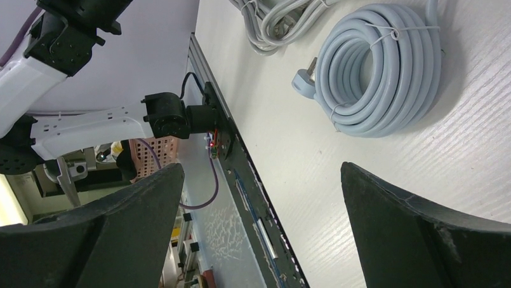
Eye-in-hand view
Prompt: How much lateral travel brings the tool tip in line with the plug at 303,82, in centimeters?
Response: right: 4.3 centimeters

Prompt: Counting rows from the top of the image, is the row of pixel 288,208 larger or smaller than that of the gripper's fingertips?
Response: larger

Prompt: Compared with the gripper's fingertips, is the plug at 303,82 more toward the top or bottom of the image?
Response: top

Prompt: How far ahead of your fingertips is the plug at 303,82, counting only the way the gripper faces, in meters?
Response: 0.145 meters

